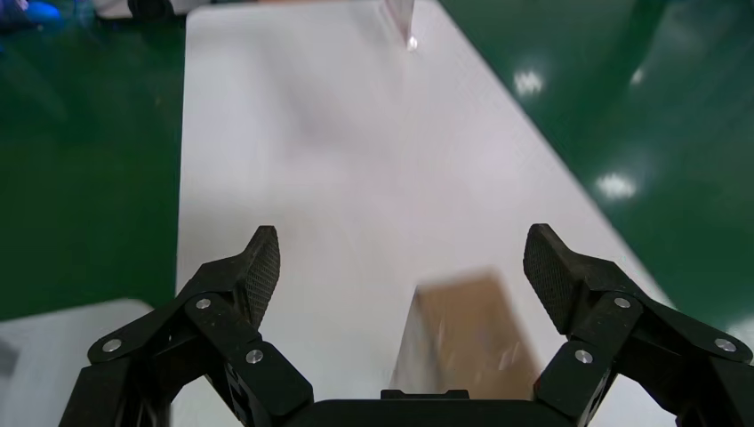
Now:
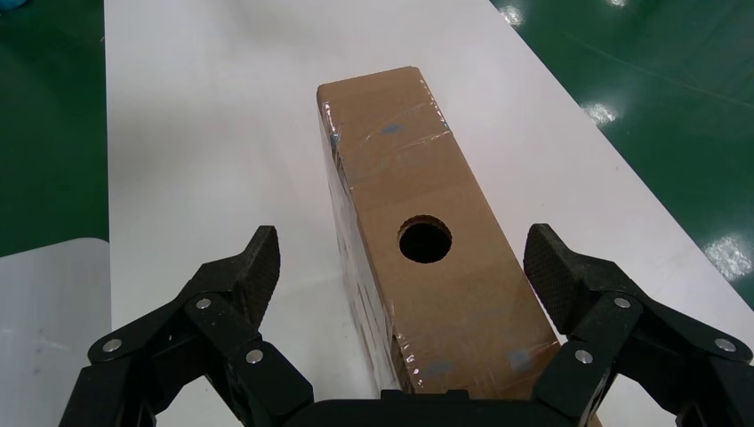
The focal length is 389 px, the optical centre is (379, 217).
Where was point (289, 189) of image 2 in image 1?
[338, 298]
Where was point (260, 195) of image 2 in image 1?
[311, 302]
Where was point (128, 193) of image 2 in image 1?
hidden
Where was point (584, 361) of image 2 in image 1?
on the gripper
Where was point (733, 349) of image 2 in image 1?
on the gripper
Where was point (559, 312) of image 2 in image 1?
on the gripper
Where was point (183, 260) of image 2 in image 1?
hidden
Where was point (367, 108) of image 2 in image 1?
[451, 306]
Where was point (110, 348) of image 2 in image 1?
on the gripper
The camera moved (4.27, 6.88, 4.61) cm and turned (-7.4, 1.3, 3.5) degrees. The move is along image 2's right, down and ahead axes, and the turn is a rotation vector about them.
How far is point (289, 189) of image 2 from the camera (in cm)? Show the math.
In image 1: (338, 298)
Lens distortion: small
Corrected for the turn = (338, 298) rotated by (7.4, -1.3, -3.5) degrees = (333, 249)
Shift in y = 249 - 189 = 60 px
Pixels from centre = 249 - 217 = 32 px
Depth = (focal length * move down - pixels from centre * move ahead) / shift = (389 * 6.88 - 32 * 4.61) / 60 = (2676.32 - 147.52) / 60 = 2528.8 / 60 = 42.1 cm
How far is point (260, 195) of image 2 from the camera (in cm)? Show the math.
In image 1: (311, 302)
Lens distortion: small
Corrected for the turn = (311, 302) rotated by (7.4, -1.3, -3.5) degrees = (307, 255)
Shift in y = 255 - 195 = 60 px
Pixels from centre = 255 - 217 = 38 px
Depth = (focal length * move down - pixels from centre * move ahead) / shift = (389 * 6.88 - 38 * 4.61) / 60 = (2676.32 - 175.18) / 60 = 2501.14 / 60 = 41.7 cm
